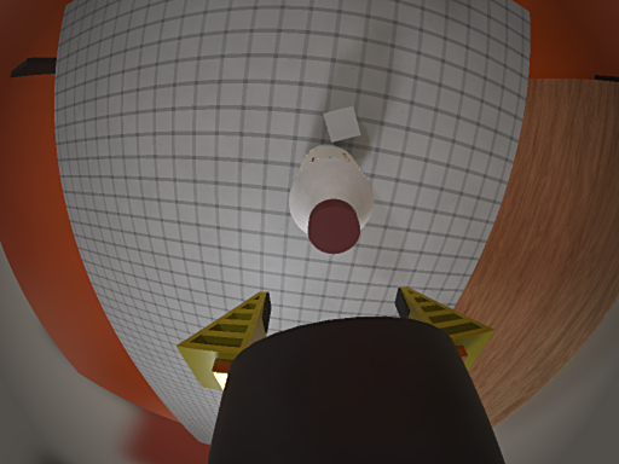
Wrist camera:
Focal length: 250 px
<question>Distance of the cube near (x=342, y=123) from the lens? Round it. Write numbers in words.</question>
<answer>twenty-two centimetres</answer>
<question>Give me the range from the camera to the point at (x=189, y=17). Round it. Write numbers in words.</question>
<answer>nineteen centimetres</answer>
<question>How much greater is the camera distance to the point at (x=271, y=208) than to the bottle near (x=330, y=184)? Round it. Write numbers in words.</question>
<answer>fourteen centimetres</answer>
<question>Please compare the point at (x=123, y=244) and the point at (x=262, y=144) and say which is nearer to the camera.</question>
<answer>the point at (x=262, y=144)</answer>
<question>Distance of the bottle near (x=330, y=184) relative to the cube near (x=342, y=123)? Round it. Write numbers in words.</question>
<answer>ten centimetres</answer>
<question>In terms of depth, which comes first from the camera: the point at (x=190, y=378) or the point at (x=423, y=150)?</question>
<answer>the point at (x=423, y=150)</answer>
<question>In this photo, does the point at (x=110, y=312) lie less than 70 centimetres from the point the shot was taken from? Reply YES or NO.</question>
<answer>YES</answer>
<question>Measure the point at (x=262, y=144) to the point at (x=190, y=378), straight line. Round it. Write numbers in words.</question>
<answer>sixty-two centimetres</answer>
